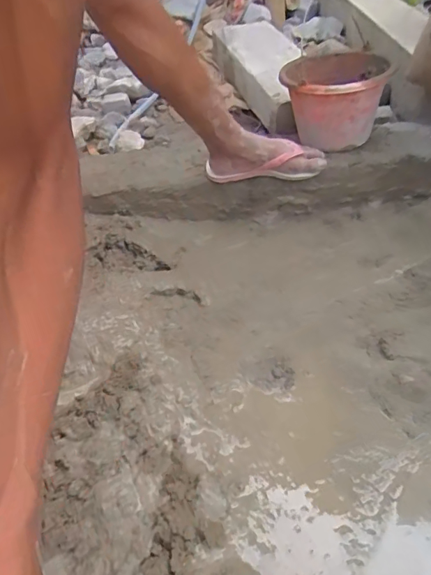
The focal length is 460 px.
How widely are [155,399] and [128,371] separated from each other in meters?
0.059

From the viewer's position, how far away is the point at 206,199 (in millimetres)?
1034

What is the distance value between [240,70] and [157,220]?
0.585m

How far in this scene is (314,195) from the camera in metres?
1.004

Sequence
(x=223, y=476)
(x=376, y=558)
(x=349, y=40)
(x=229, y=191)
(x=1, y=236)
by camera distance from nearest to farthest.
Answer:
(x=1, y=236)
(x=376, y=558)
(x=223, y=476)
(x=229, y=191)
(x=349, y=40)

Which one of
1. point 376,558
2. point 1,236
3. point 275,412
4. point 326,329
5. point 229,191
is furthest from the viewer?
point 229,191

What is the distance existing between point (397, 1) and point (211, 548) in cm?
161.2

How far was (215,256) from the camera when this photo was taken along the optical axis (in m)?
0.991

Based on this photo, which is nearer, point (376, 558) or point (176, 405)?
point (376, 558)

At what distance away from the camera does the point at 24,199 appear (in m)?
0.279

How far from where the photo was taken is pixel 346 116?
96.4cm

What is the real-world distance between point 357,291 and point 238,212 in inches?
13.17

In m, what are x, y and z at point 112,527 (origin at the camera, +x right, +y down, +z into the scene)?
(-0.123, 0.287, 0.552)

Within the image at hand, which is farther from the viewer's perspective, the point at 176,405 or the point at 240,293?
the point at 240,293

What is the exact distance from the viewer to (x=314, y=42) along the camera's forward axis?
60.04 inches

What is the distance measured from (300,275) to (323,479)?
0.409m

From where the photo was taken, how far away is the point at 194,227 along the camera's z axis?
1041 millimetres

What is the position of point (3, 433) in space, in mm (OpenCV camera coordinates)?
(-122, 84, 266)

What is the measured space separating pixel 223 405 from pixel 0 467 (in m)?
0.460

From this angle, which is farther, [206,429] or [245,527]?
[206,429]

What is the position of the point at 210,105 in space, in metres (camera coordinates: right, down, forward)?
(-0.009, -0.327, 0.827)

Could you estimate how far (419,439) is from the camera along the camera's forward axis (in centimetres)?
65.1

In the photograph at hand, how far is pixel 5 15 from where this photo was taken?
21.5cm
